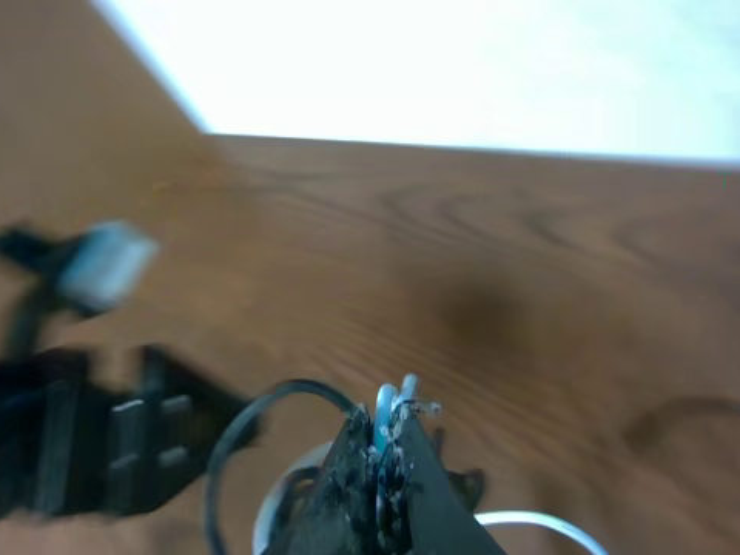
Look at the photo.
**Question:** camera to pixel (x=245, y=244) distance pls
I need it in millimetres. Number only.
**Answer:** 737

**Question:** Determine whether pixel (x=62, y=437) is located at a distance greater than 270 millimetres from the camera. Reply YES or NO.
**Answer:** NO

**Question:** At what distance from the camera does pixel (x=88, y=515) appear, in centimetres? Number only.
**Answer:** 19.2

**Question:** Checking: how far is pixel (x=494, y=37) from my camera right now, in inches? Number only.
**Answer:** 19.9

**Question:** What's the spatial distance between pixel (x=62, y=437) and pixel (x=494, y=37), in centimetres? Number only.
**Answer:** 50.2

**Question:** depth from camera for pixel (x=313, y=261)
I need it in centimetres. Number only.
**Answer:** 65.6

